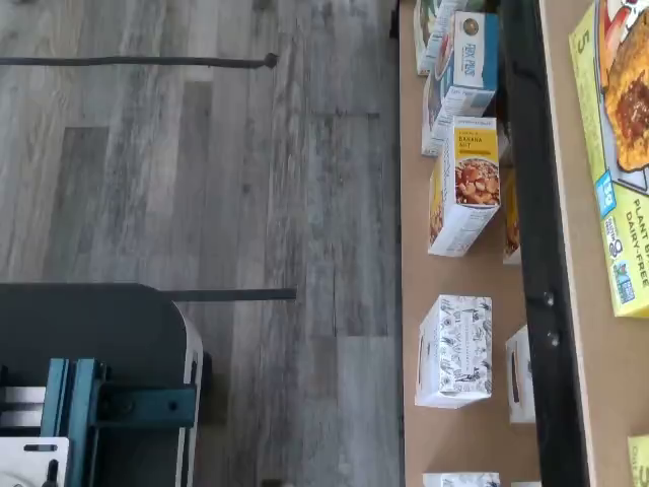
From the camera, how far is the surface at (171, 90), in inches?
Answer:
approx. 45.9 in
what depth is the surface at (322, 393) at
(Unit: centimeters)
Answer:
approx. 97.6 cm
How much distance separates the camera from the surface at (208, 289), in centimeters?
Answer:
approx. 103.7 cm
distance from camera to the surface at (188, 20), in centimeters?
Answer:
approx. 122.0 cm
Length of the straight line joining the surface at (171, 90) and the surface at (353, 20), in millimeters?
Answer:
approx. 381 mm
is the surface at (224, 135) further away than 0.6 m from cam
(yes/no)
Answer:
yes
